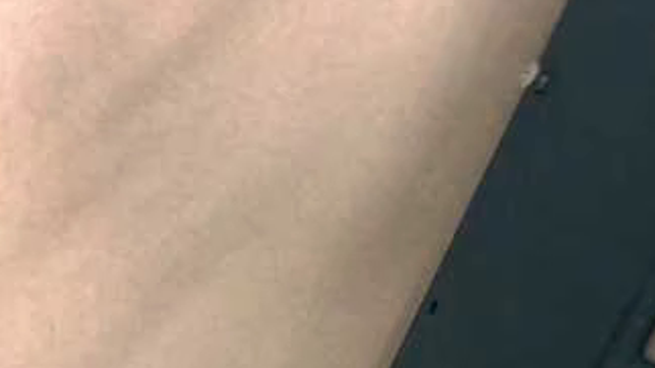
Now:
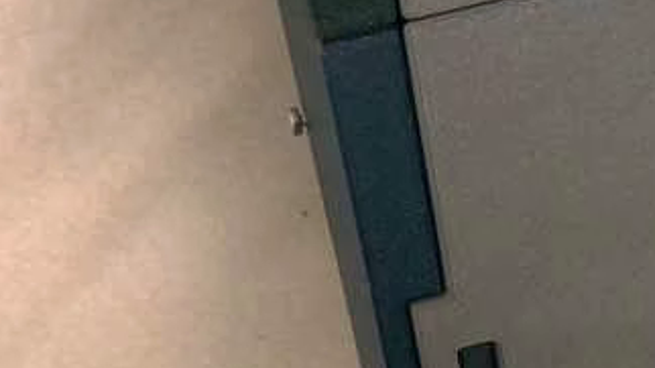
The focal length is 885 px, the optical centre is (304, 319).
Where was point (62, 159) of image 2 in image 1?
[139, 342]
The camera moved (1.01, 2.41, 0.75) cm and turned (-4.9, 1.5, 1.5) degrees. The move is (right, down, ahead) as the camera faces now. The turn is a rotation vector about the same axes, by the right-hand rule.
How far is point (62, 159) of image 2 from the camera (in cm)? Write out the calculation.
Match in image 1: (139, 342)
Lens distortion: small
Corrected for the turn = (139, 342) rotated by (4.9, -1.5, -1.5) degrees = (114, 271)
Shift in y = 271 − 159 = 112 px
Pixels from centre = 271 − 319 = -48 px
Depth = (focal length × move down − pixels from centre × move ahead) / shift = (885 × 2.41 − (-48) × 0.75) / 112 = (2132.85 − (-36)) / 112 = 2168.85 / 112 = 19.4 cm
